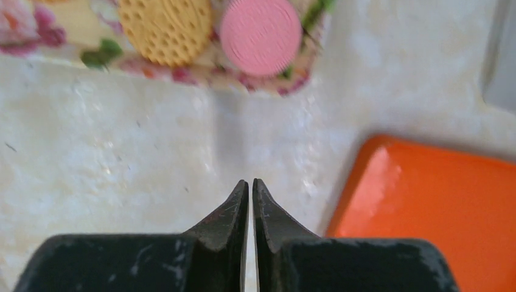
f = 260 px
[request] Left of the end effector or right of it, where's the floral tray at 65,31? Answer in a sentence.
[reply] That's left.
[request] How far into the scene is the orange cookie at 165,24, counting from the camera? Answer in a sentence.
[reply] The depth is 13.5 centimetres.
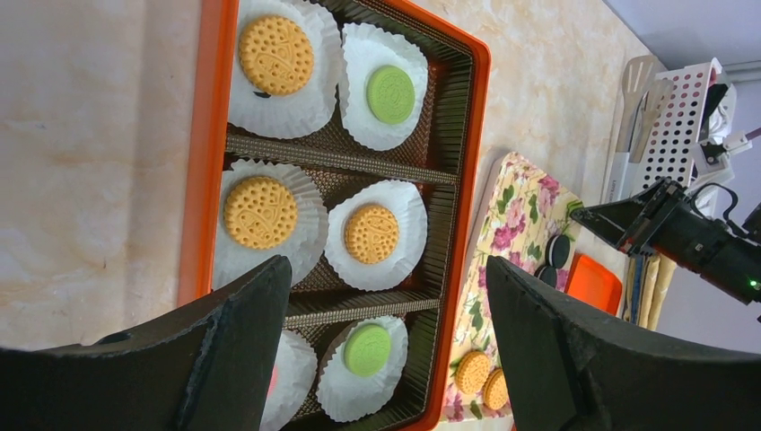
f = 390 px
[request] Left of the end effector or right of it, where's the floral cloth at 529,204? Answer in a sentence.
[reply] That's right.
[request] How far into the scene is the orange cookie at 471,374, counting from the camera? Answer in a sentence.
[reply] The depth is 42.6 centimetres.
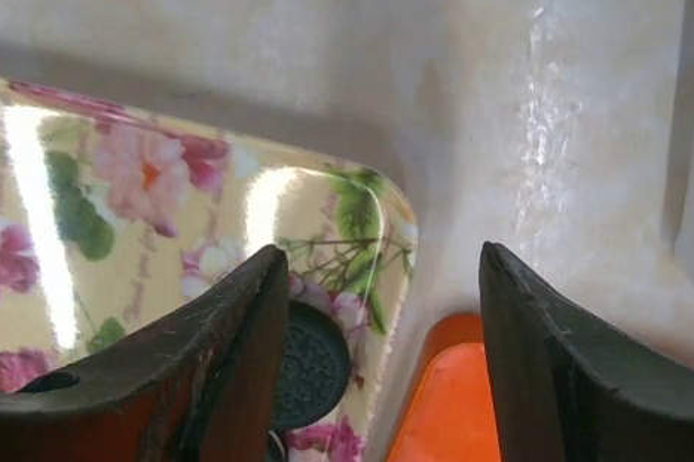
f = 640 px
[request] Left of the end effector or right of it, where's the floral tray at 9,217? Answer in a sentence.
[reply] That's left.
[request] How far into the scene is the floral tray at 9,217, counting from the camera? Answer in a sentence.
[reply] The depth is 20.4 centimetres.
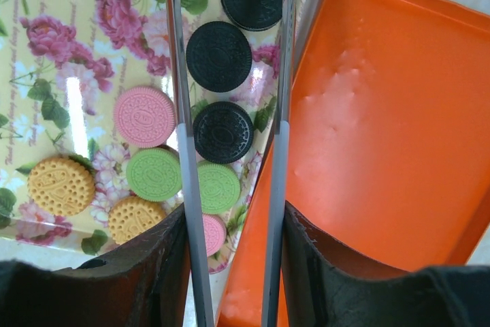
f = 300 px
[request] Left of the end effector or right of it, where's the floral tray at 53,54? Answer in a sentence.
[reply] That's left.
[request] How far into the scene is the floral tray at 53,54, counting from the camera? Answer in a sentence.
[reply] The depth is 20.4 centimetres.
